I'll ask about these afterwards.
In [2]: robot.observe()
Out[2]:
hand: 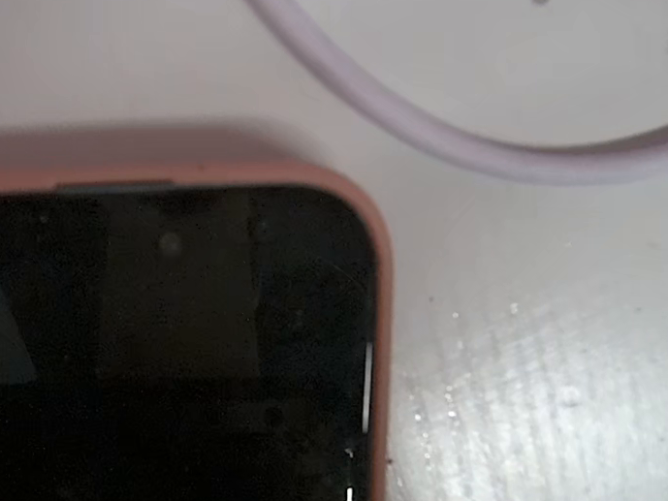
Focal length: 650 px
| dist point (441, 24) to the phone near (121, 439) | 0.07 metres |
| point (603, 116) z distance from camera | 0.11 metres |
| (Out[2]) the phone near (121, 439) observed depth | 0.09 metres |
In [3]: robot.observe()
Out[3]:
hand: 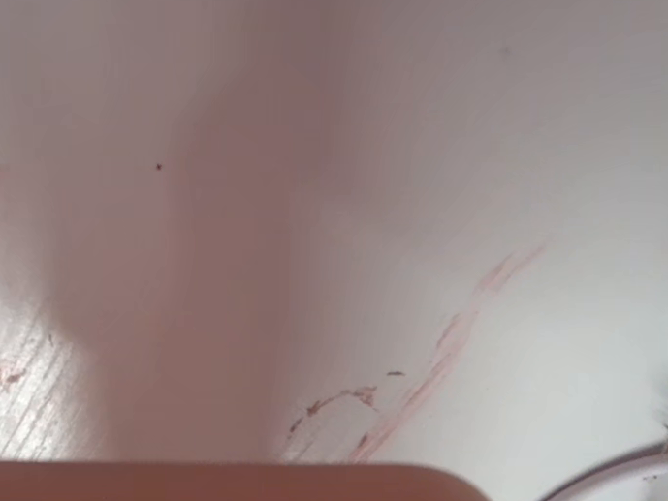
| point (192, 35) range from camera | 0.11 metres |
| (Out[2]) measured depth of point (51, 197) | 0.08 metres |
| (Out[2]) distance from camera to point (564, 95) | 0.11 metres |
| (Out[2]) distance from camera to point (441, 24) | 0.10 metres |
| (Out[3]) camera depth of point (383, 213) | 0.13 metres |
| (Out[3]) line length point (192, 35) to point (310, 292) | 0.05 metres |
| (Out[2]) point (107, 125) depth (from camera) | 0.09 metres |
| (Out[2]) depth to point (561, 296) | 0.11 metres |
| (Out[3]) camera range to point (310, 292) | 0.13 metres |
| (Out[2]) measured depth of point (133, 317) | 0.09 metres |
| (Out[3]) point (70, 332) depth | 0.12 metres |
